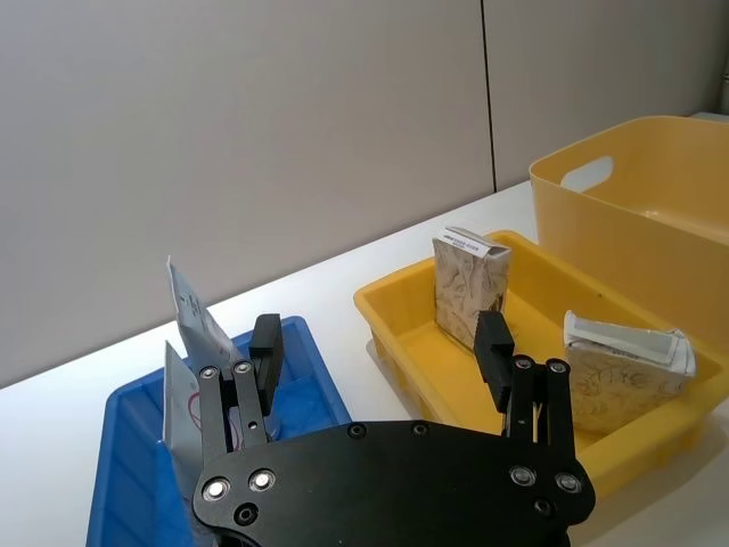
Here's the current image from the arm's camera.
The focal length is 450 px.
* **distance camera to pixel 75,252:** 460 mm
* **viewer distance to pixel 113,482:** 292 mm
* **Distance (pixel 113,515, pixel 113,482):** 24 mm
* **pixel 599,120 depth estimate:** 674 mm
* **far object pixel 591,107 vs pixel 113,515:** pixel 591,107
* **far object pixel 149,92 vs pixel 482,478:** pixel 149,92
